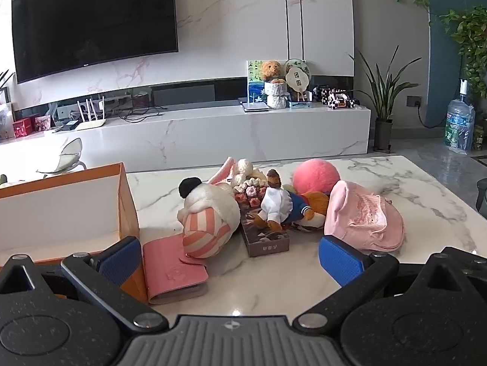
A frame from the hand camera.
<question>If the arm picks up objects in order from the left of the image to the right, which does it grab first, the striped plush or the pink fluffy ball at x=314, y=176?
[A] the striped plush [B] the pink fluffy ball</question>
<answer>[A] the striped plush</answer>
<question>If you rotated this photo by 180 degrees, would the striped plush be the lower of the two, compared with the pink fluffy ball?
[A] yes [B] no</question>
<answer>[B] no</answer>
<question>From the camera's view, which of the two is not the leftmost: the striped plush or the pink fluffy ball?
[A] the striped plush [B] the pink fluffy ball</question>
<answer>[B] the pink fluffy ball</answer>
